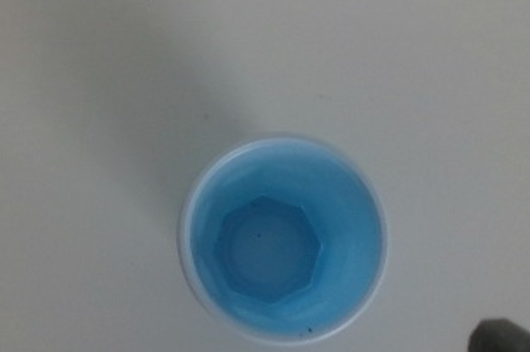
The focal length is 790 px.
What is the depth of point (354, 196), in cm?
28.2
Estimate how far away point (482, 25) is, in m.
0.369
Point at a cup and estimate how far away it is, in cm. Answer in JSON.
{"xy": [281, 239], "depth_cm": 34.8}
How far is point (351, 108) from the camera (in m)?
0.361
